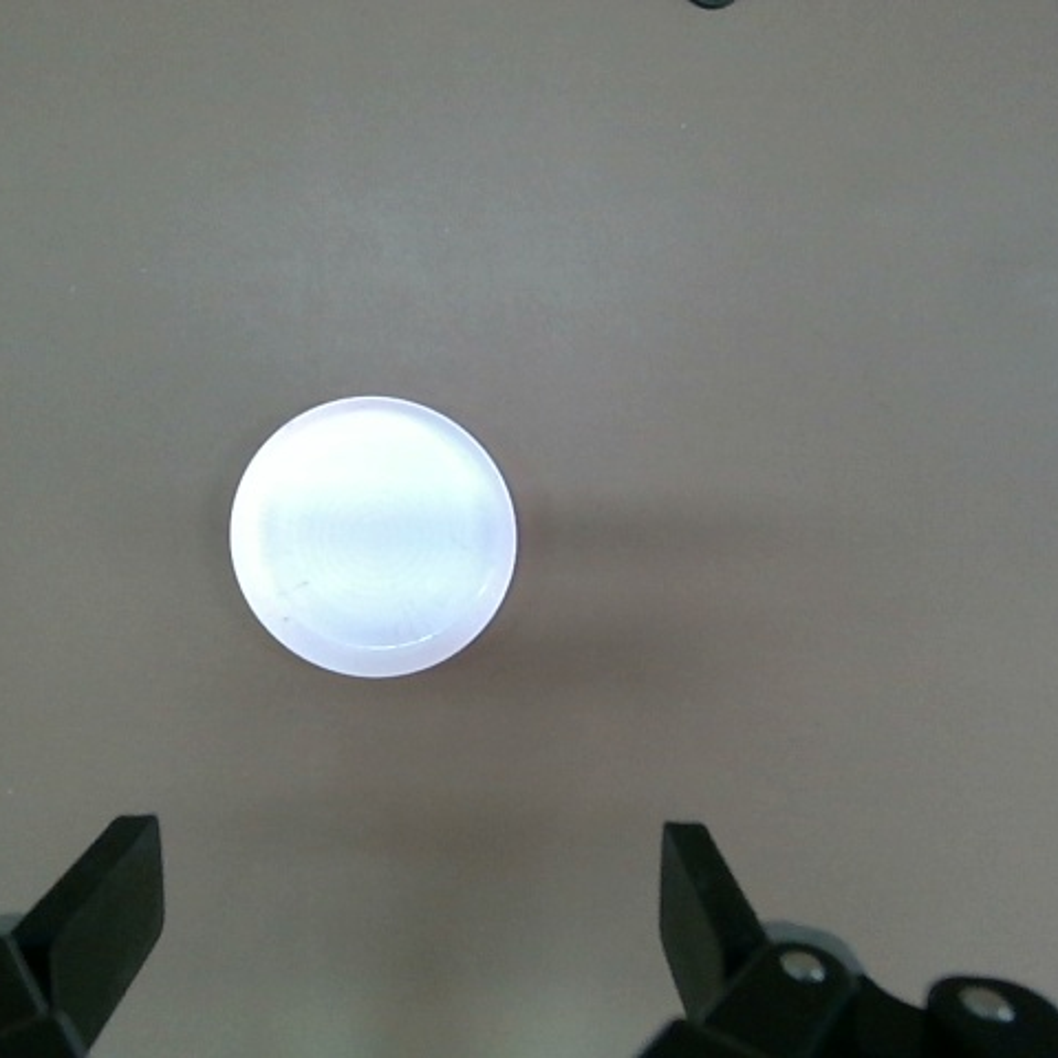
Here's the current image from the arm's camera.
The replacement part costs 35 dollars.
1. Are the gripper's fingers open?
Yes, they are apart.
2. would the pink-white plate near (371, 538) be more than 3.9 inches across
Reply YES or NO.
YES
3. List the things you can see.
A round white object, black gripper fingers, a plain surface, and part of a dark object at the top edge.
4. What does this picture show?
A round, whitish object sits on a plain grey-brown surface, with the black fingers of a gripper at the bottom of the view.
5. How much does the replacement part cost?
The replacement part costs 35 dollars.
